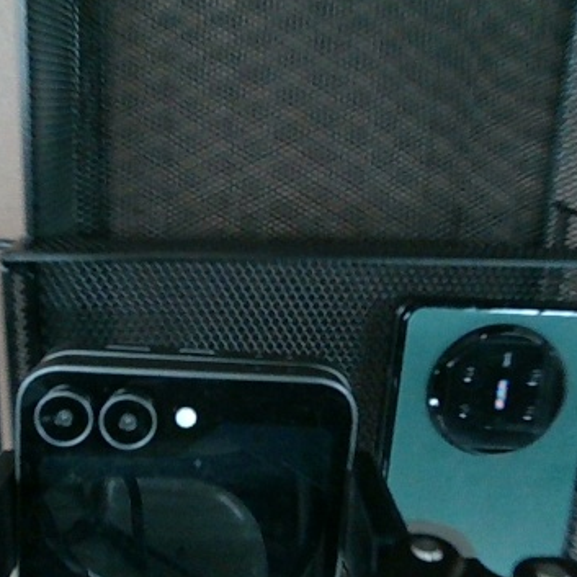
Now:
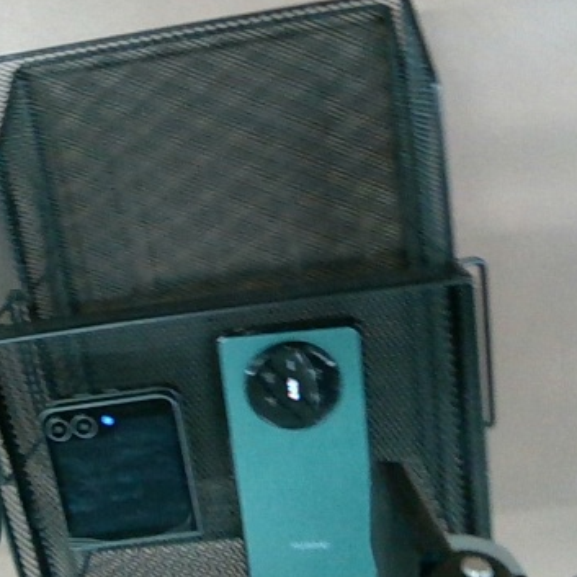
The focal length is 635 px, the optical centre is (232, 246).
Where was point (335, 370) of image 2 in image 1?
[561, 376]
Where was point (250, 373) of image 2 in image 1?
[444, 364]
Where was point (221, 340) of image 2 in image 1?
[412, 309]
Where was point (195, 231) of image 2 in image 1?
[288, 177]
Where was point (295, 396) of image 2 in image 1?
[499, 405]
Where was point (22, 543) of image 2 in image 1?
out of view
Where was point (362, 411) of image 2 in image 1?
out of view
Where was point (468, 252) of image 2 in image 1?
out of view
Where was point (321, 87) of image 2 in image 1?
[484, 21]
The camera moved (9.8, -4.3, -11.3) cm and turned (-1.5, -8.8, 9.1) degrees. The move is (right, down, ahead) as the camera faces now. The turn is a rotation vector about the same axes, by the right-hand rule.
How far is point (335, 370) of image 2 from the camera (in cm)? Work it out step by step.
In image 1: (561, 376)
Lens distortion: small
Without the rotation = (561, 376) rotated by (1.5, 8.8, -9.1) degrees = (712, 304)
Shift in x = 712 - 335 = 377 px
Pixels from centre = 712 - 232 = 480 px
Depth = (focal length × move right - pixels from centre × move ahead) / shift = (635 × 9.8 - 480 × (-11.3)) / 377 = (6223 - (-5424)) / 377 = 11647 / 377 = 30.9 cm
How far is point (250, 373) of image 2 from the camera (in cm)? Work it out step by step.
In image 1: (444, 364)
Lens distortion: small
Without the rotation = (444, 364) rotated by (1.5, 8.8, -9.1) degrees = (574, 309)
Shift in x = 574 - 250 = 324 px
Pixels from centre = 574 - 232 = 342 px
Depth = (focal length × move right - pixels from centre × move ahead) / shift = (635 × 9.8 - 342 × (-11.3)) / 324 = (6223 - (-3864.6)) / 324 = 10087.6 / 324 = 31.1 cm
